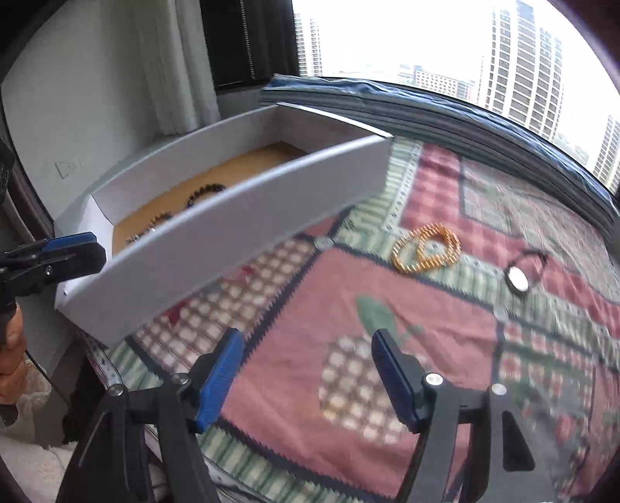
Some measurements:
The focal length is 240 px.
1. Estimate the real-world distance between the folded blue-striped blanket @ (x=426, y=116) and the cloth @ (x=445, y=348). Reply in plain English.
Straight-line distance, the folded blue-striped blanket @ (x=426, y=116) to the cloth @ (x=445, y=348): 54.3 centimeters.
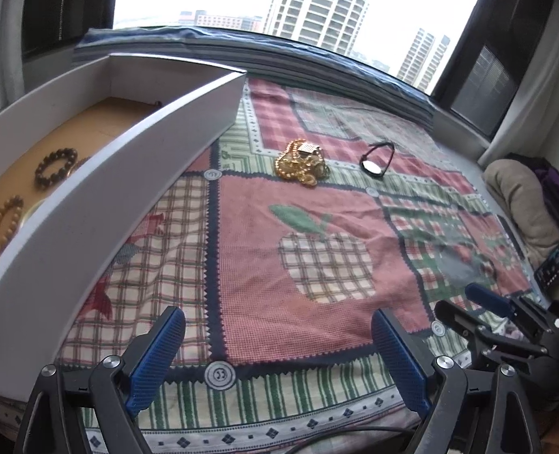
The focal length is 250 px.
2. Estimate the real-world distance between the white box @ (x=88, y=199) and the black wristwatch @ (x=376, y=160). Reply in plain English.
Straight-line distance, the white box @ (x=88, y=199) to the black wristwatch @ (x=376, y=160): 46.5 centimeters.
